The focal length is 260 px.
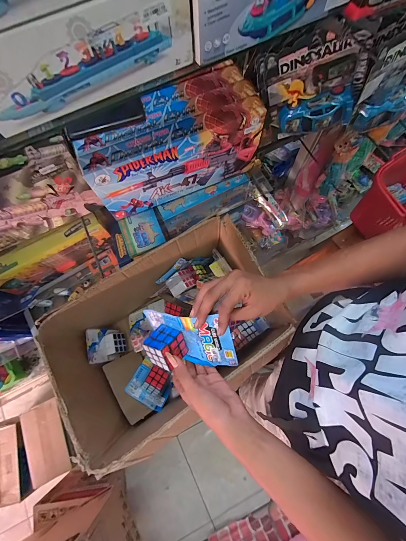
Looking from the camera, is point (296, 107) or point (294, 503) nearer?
point (294, 503)

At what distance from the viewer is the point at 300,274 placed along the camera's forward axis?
42.9cm

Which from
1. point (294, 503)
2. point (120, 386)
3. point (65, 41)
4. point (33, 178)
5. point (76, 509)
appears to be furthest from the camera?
point (76, 509)

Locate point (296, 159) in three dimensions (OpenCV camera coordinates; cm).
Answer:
(48.9, -58.3, 134.0)

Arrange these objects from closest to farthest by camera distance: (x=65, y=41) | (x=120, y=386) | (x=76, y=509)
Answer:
1. (x=65, y=41)
2. (x=120, y=386)
3. (x=76, y=509)

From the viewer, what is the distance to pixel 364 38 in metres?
0.473

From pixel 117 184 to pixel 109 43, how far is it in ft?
1.124

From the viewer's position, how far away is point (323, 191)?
3.648ft

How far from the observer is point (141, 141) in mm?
532

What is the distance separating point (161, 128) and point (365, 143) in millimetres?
872

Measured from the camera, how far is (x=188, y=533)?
1.171 metres

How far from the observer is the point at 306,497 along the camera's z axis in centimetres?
33.7

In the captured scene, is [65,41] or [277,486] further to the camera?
[277,486]

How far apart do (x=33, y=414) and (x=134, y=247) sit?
35.58 inches

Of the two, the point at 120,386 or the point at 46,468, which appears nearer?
the point at 120,386

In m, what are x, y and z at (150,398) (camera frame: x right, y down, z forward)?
(-0.143, 0.350, 0.701)

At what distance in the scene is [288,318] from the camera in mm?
522

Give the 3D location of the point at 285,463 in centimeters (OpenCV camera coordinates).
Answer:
(11.6, 27.1, 35.9)

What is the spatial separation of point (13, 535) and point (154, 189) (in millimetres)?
1648

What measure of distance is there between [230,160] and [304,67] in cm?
23.2

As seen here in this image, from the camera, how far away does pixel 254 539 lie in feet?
3.616

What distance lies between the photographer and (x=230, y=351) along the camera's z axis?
44.2cm

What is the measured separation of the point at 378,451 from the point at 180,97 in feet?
2.219
